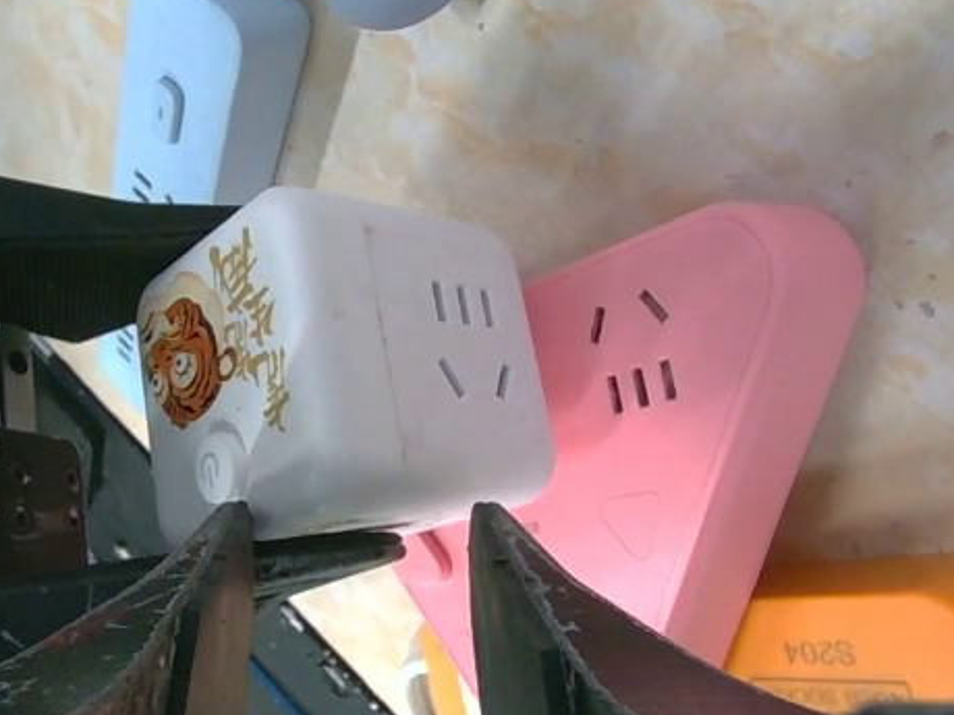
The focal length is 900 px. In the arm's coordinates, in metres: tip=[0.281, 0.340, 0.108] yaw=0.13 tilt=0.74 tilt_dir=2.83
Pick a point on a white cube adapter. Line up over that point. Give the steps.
White cube adapter: pixel (339, 365)
Spot straight below the gripper: (545, 379)
Error right in the image ~ -0.007 m
Error up in the image ~ 0.026 m
Image right, in the arm's axes = (cos(yaw), sin(yaw)) = (cos(0.13), sin(0.13)) = (0.992, 0.130)
Image up, in the arm's axes = (-sin(yaw), cos(yaw)) = (-0.130, 0.992)
Move = error right * image right + error up * image up = -0.007 * (0.992, 0.130) + 0.026 * (-0.130, 0.992) = (-0.010, 0.025) m
Goal = tip + move = (0.281, 0.340) + (-0.010, 0.025) = (0.271, 0.365) m
Length of the move = sqrt((-0.010)**2 + 0.025**2) = 0.027 m
Lined up already (within 0.02 m)? 0.027 >= 0.02, so no
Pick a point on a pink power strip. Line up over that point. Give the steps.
Pink power strip: pixel (693, 324)
Spot straight below the gripper: (545, 379)
Error right in the image ~ 0.027 m
Error up in the image ~ 0.022 m
Image right, in the arm's axes = (cos(yaw), sin(yaw)) = (cos(0.13), sin(0.13)) = (0.992, 0.130)
Image up, in the arm's axes = (-sin(yaw), cos(yaw)) = (-0.130, 0.992)
Move = error right * image right + error up * image up = 0.027 * (0.992, 0.130) + 0.022 * (-0.130, 0.992) = (0.024, 0.025) m
Goal = tip + move = (0.281, 0.340) + (0.024, 0.025) = (0.305, 0.365) m
Length of the move = sqrt(0.024**2 + 0.025**2) = 0.035 m
Lined up already (within 0.02 m)? 0.035 >= 0.02, so no
